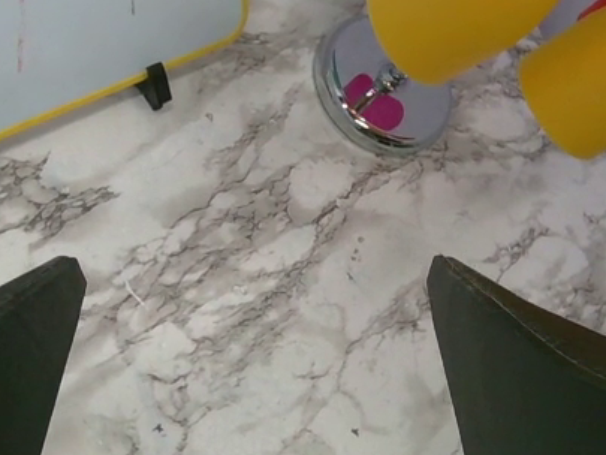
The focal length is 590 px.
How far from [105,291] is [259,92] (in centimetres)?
21.9

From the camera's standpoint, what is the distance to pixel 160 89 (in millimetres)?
444

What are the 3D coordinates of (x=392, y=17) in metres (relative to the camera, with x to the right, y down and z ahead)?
(0.051, -0.120, 0.331)

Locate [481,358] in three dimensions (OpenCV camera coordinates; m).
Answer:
(0.034, 0.025, 0.115)

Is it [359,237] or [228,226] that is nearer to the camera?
[228,226]

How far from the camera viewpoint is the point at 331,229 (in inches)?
19.93

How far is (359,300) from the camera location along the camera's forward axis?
49.9 centimetres

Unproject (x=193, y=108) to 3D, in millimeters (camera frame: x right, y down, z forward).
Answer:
(-91, -99, 481)

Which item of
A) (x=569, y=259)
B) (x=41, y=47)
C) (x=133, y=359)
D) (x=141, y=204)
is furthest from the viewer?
(x=569, y=259)

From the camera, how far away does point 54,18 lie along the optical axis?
1.214 feet

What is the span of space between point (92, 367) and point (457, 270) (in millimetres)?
327

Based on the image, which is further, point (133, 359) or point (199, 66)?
point (199, 66)

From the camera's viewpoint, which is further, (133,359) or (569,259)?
(569,259)

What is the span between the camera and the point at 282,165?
503mm

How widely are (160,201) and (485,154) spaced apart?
34.5 centimetres

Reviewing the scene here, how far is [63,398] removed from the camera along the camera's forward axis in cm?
38.3

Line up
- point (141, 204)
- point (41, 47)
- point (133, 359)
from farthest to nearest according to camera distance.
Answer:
point (141, 204)
point (133, 359)
point (41, 47)

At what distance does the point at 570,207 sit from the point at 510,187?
8.4cm

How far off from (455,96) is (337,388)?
33.1 cm

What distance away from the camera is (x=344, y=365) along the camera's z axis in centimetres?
47.7

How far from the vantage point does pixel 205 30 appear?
1.508 ft

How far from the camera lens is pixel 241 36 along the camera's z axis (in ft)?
1.71

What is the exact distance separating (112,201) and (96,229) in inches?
0.99
